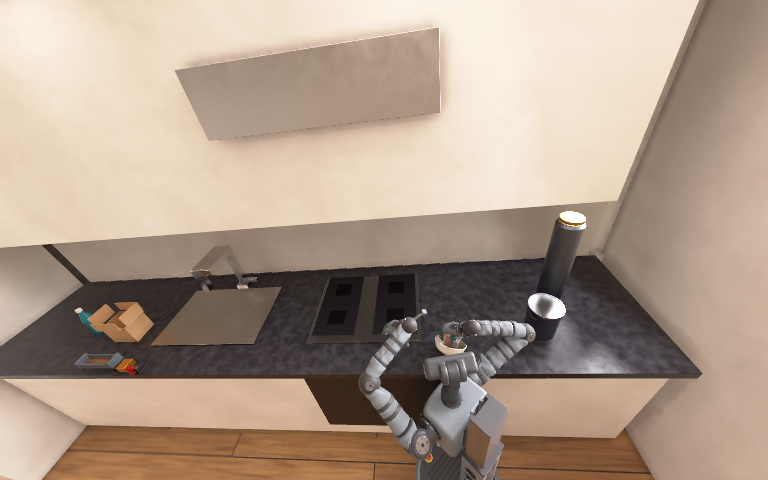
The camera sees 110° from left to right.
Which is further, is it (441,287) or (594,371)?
(441,287)

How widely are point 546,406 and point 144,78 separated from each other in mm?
2363

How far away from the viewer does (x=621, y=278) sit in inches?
65.56

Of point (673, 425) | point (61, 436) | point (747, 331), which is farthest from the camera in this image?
point (61, 436)

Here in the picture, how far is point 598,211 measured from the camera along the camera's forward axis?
1.556m

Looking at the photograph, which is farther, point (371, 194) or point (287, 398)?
point (287, 398)

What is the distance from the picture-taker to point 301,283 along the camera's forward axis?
74.06 inches

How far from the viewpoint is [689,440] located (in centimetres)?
129.5

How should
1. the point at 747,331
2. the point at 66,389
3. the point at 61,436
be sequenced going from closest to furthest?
the point at 747,331 < the point at 66,389 < the point at 61,436

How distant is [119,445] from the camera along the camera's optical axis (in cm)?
201.8

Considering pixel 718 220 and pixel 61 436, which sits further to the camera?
pixel 61 436

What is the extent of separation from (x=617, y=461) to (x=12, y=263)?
4.063 meters

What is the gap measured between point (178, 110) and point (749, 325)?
2.308 m

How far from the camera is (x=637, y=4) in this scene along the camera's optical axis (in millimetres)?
769

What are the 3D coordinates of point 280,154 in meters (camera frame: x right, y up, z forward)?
(-0.418, 0.345, 1.093)

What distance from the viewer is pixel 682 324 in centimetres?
129.2

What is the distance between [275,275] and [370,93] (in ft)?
5.007

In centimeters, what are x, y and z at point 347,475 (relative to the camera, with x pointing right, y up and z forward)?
(-23.0, -148.2, 170.2)

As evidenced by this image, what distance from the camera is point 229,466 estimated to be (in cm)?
182.1

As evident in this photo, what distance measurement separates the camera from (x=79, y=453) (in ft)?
6.587

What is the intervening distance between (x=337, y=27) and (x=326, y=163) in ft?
1.459

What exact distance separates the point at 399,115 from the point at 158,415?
8.462ft

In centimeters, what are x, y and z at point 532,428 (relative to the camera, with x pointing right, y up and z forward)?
(91.4, -116.0, 166.5)
